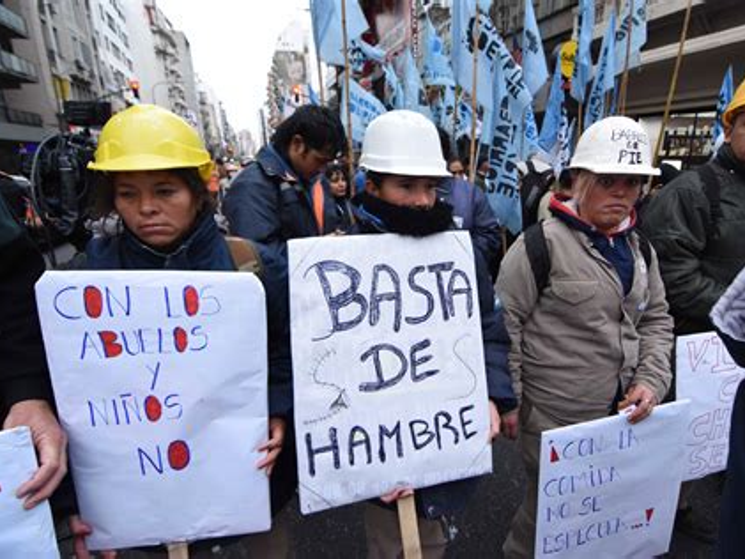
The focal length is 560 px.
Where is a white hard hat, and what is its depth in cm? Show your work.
Pixel: (614, 149)
Edges: (576, 147), (650, 151)
Size in pixels = sqrt((650 - 576)^2 + (151 - 147)^2) = 74 px
Actual size ≈ 19.4 cm
Distance from the camera = focal length * actual size / size in pixels = 560 * 19.4 / 74 = 146.8 cm
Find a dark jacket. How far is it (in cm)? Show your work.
Pixel: (494, 374)
Edges: (462, 508), (476, 250)
Size in pixels = sqrt((476 - 462)^2 + (508 - 250)^2) = 258 px
Actual size ≈ 63.9 cm
Distance from the camera = focal length * actual size / size in pixels = 560 * 63.9 / 258 = 138.7 cm
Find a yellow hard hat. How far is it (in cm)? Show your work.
Pixel: (149, 144)
Edges: (98, 140), (204, 147)
Size in pixels = sqrt((204 - 98)^2 + (147 - 140)^2) = 106 px
Actual size ≈ 22.1 cm
Distance from the camera = focal length * actual size / size in pixels = 560 * 22.1 / 106 = 116.8 cm
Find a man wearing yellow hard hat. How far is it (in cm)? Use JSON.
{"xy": [731, 207], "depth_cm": 174.1}
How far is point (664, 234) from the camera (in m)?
1.746
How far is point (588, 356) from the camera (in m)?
1.495
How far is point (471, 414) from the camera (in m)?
1.298
